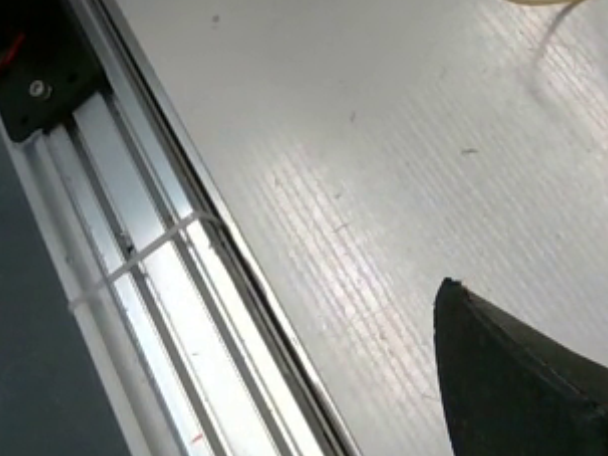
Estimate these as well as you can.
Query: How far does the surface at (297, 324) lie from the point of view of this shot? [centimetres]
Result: 36.1 cm
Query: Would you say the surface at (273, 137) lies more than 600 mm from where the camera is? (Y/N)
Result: N
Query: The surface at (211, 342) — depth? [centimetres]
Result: 37.6 cm
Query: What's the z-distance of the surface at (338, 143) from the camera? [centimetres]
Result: 37.4 cm
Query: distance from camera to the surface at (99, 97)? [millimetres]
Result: 440 mm
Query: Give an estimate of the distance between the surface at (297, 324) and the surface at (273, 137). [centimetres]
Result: 9.3 cm
